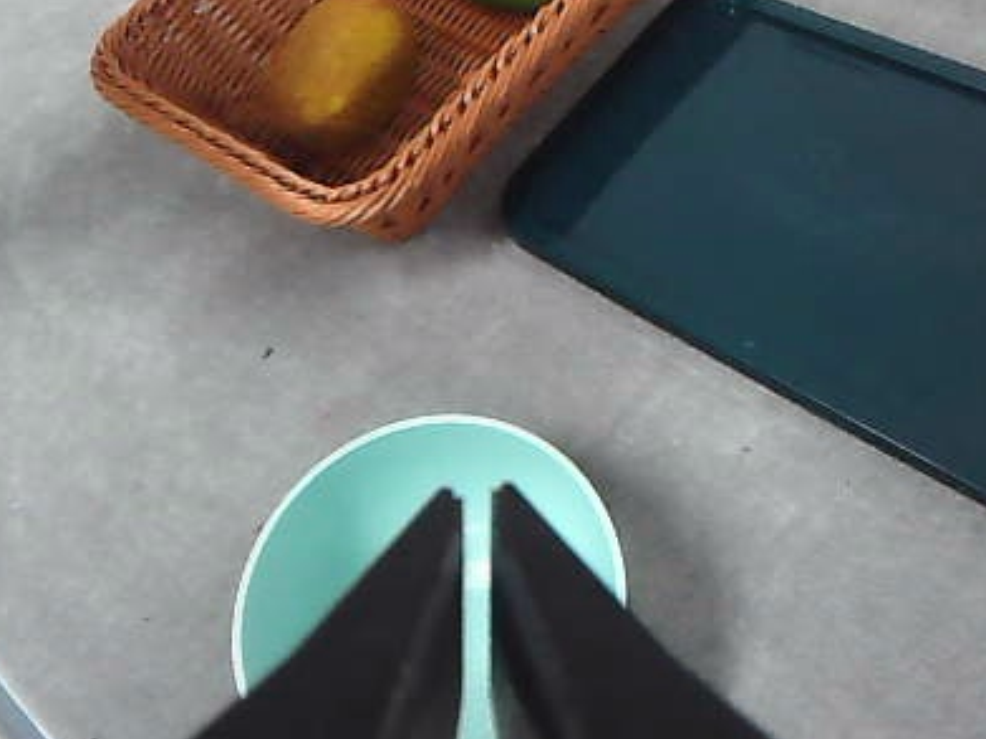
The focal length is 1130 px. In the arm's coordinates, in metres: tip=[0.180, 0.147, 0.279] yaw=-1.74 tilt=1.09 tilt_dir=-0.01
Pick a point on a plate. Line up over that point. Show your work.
Plate: at (909, 256)
Going straight down, the gripper lands: below the picture
Gap right in the picture ≈ 0.096 m
Gap up in the picture ≈ 0.212 m
Picture right, in the arm's axes = (cos(yaw), sin(yaw)) = (cos(-1.74), sin(-1.74)) = (-0.168, -0.986)
Picture up, in the arm's axes = (-sin(yaw), cos(yaw)) = (0.986, -0.168)
Move = gap right · picture right + gap up · picture up = 0.096 · (-0.168, -0.986) + 0.212 · (0.986, -0.168) = (0.193, -0.130) m
New position = tip + move = (0.180, 0.147) + (0.193, -0.130) = (0.373, 0.017) m
Distance to move = √(0.193² + (-0.130)²) = 0.233 m
Lined up before the move (within 0.02 m)? 0.233 ≥ 0.02, so no
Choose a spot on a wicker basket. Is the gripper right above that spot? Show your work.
Wicker basket: at (404, 165)
Going straight down, the gripper lands: below the picture
Gap right in the picture ≈ -0.080 m
Gap up in the picture ≈ 0.244 m
Picture right, in the arm's axes = (cos(yaw), sin(yaw)) = (cos(-1.74), sin(-1.74)) = (-0.168, -0.986)
Picture up, in the arm's axes = (-sin(yaw), cos(yaw)) = (0.986, -0.168)
Move = gap right · picture right + gap up · picture up = -0.080 · (-0.168, -0.986) + 0.244 · (0.986, -0.168) = (0.254, 0.038) m
New position = tip + move = (0.180, 0.147) + (0.254, 0.038) = (0.434, 0.185) m
Distance to move = √(0.254² + 0.038²) = 0.257 m
Lined up (within 0.02 m)? 0.257 ≥ 0.02, so no
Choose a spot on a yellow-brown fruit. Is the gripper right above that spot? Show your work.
Yellow-brown fruit: at (336, 61)
Going straight down, the gripper lands: below the picture
Gap right in the picture ≈ -0.115 m
Gap up in the picture ≈ 0.315 m
Picture right, in the arm's axes = (cos(yaw), sin(yaw)) = (cos(-1.74), sin(-1.74)) = (-0.168, -0.986)
Picture up, in the arm's axes = (-sin(yaw), cos(yaw)) = (0.986, -0.168)
Move = gap right · picture right + gap up · picture up = -0.115 · (-0.168, -0.986) + 0.315 · (0.986, -0.168) = (0.330, 0.060) m
New position = tip + move = (0.180, 0.147) + (0.330, 0.060) = (0.510, 0.207) m
Distance to move = √(0.330² + 0.060²) = 0.335 m
Lined up (within 0.02 m)? 0.335 ≥ 0.02, so no
